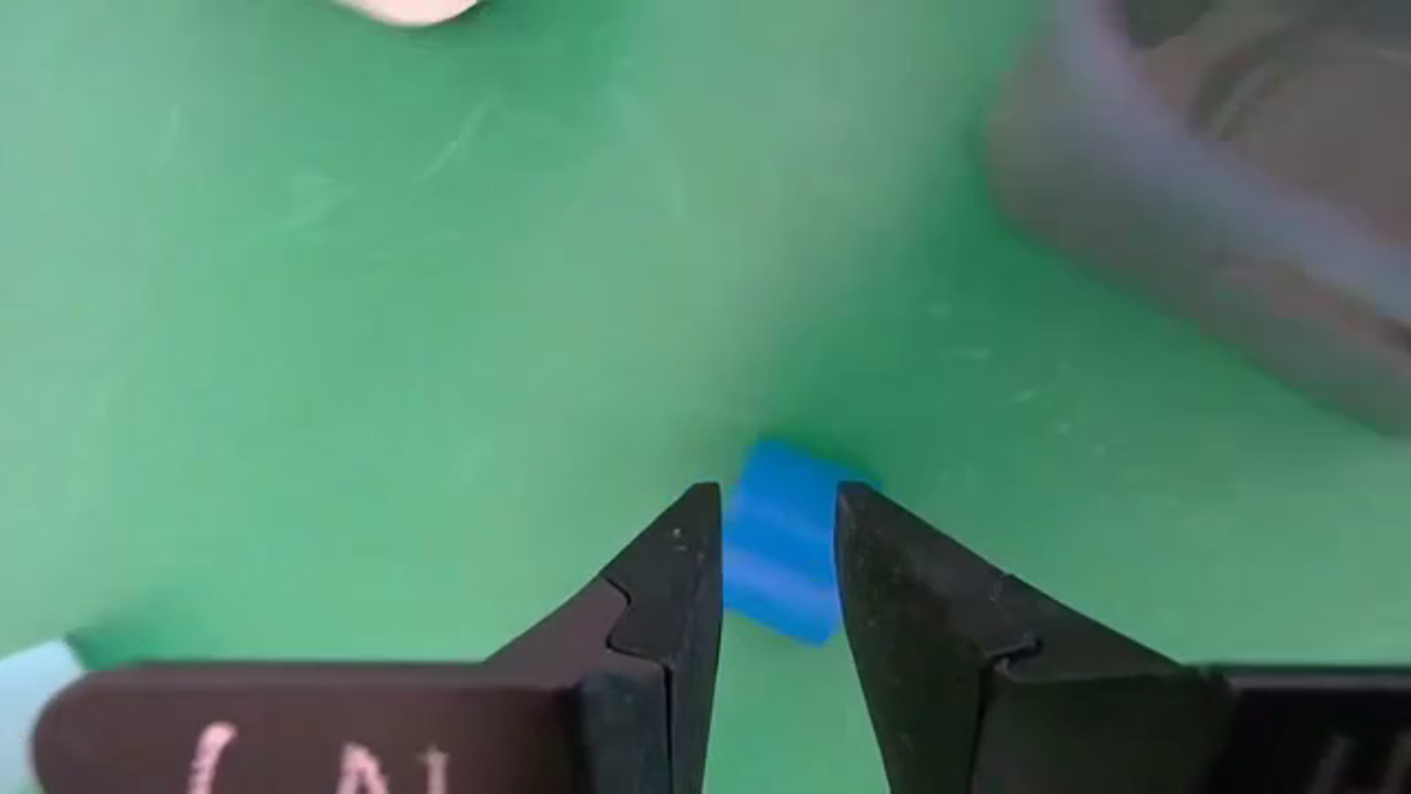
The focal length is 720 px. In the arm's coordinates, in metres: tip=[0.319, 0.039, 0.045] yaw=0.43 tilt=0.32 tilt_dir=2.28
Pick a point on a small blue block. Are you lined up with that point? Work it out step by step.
Small blue block: pixel (781, 537)
Where the gripper would land: (778, 495)
Gap right in the picture ≈ 0.001 m
Gap up in the picture ≈ -0.007 m
Picture right, in the arm's axes = (cos(yaw), sin(yaw)) = (cos(0.43), sin(0.43)) = (0.909, 0.417)
Picture up, in the arm's axes = (-sin(yaw), cos(yaw)) = (-0.417, 0.909)
Move = gap right * picture right + gap up * picture up = 0.001 * (0.909, 0.417) + (-0.007) * (-0.417, 0.909) = (0.004, -0.006) m
Target = tip + move = (0.319, 0.039) + (0.004, -0.006) = (0.323, 0.033) m
Length of the move = sqrt(0.004^2 + (-0.006)^2) = 0.007 m
Lined up (within 0.02 m)? 0.007 < 0.02, so yes
